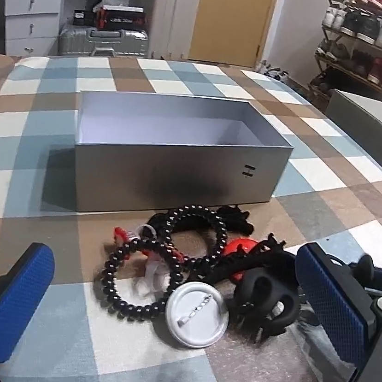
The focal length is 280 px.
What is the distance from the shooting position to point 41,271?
0.09 m

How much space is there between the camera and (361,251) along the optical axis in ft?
0.81

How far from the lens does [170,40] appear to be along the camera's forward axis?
1568mm

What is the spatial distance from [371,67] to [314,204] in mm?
1496

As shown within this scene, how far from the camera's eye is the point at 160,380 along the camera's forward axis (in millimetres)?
135

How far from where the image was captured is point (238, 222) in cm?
23.3

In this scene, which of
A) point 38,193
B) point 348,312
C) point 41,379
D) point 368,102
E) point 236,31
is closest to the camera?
point 348,312

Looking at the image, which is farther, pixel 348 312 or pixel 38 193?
pixel 38 193

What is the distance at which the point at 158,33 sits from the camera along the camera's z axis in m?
1.51

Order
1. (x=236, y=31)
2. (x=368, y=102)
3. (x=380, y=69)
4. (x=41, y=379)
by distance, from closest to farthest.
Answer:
(x=41, y=379) → (x=368, y=102) → (x=380, y=69) → (x=236, y=31)

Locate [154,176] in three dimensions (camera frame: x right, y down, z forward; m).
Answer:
(-0.027, -0.011, 0.213)

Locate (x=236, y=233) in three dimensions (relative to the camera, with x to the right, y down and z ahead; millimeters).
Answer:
(39, 36, 237)

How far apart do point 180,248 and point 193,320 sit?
6.3 cm

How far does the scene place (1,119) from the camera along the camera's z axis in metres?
0.29

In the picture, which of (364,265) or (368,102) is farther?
(368,102)

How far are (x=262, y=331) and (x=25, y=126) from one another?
32.3 centimetres

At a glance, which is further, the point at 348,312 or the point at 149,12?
the point at 149,12

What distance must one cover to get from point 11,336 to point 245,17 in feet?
8.56

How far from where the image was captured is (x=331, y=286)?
83mm

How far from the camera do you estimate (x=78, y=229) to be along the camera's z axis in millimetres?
204

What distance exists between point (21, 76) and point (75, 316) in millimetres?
429

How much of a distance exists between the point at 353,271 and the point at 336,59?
5.604 feet

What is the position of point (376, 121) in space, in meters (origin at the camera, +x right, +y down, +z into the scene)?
(0.372, -0.128, 0.468)
